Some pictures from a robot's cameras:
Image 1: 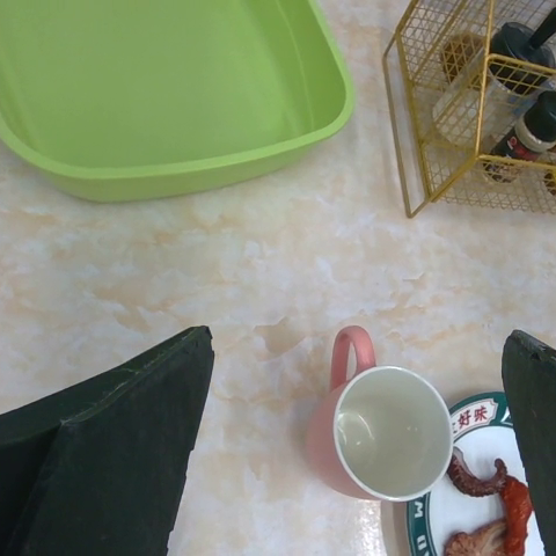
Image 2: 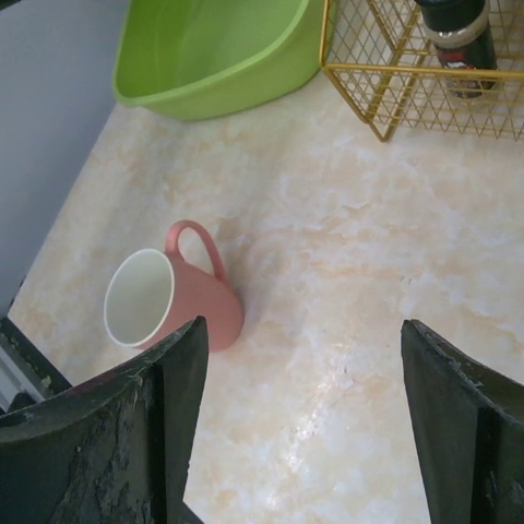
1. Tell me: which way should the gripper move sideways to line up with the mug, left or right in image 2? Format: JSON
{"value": "left"}
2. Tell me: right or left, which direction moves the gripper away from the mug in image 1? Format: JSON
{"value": "left"}
